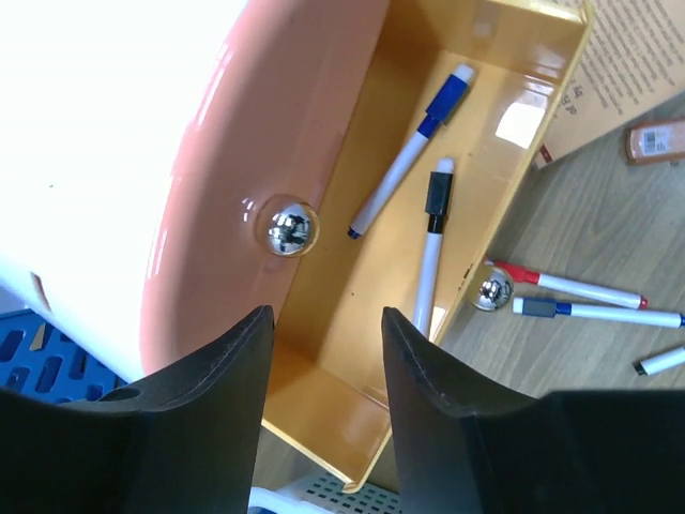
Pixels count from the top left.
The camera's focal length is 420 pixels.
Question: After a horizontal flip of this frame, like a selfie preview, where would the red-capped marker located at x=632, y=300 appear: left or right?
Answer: left

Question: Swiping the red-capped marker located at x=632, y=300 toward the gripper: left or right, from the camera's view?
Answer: left

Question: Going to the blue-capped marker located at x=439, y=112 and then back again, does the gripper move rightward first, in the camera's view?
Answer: yes

